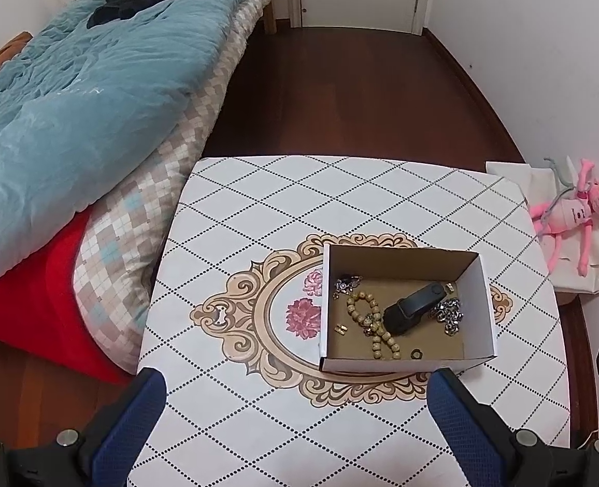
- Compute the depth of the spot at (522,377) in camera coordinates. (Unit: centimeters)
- 30.0cm, roughly.
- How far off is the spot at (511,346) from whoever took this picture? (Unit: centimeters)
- 32.3cm from the camera.
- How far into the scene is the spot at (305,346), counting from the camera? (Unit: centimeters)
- Looks like 33.8cm.
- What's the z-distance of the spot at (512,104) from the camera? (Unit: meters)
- About 1.034m.
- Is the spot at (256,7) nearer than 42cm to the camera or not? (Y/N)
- N
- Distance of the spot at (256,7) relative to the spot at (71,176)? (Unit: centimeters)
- Approximately 113.5cm.
